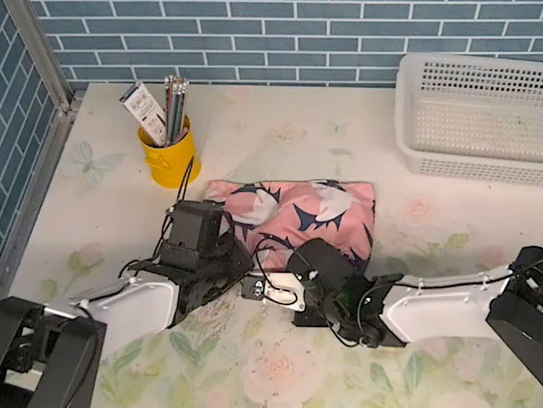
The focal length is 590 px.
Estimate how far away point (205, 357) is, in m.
0.886
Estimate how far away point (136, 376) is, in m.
0.870
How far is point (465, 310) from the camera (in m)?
0.574
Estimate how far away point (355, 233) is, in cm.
98.5
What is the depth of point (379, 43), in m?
1.169
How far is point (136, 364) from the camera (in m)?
0.877
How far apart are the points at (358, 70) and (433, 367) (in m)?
0.601
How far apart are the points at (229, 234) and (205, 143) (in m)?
0.339
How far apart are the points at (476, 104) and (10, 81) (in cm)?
88.4
